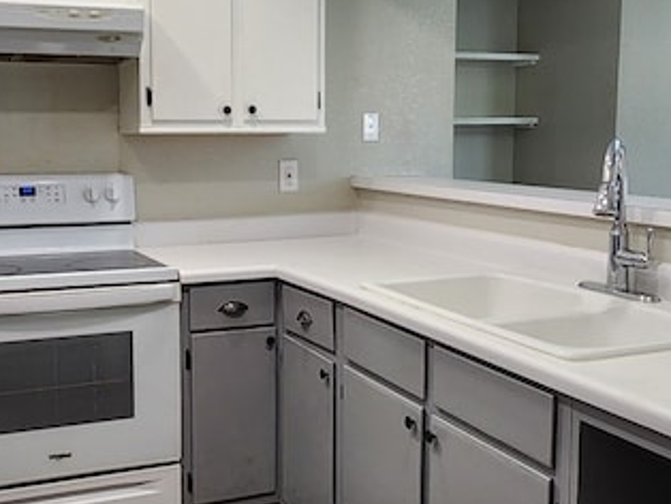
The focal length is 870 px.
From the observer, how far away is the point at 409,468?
207 centimetres

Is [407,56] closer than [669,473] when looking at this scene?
No

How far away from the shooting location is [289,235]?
11.1 feet

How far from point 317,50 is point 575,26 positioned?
70.9 inches

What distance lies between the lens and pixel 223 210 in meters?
3.26

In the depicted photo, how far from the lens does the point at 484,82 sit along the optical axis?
14.8 feet

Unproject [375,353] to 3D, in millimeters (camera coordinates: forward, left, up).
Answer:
(2201, -95, -252)

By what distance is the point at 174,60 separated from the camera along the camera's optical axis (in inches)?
112

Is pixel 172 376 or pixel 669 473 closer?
pixel 669 473

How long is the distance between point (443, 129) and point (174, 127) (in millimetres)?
1246

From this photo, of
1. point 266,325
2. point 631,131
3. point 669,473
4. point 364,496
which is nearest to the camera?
point 669,473

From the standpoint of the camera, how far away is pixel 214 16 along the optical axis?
290cm

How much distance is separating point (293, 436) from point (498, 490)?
41.4 inches

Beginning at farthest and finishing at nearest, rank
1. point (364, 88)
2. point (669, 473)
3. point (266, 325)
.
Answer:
point (364, 88)
point (266, 325)
point (669, 473)

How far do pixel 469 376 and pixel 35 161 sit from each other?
181 centimetres

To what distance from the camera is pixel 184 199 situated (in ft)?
10.5

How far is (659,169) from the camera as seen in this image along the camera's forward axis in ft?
13.8

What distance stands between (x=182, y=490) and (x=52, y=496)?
0.40m

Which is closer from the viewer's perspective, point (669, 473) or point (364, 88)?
point (669, 473)

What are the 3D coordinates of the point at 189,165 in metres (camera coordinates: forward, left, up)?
(3.19, 0.54, 0.32)

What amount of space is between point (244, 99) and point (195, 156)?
339 millimetres

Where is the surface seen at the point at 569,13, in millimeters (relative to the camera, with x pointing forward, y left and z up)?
(4375, -1141, 1174)

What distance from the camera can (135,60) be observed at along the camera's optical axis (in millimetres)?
2843
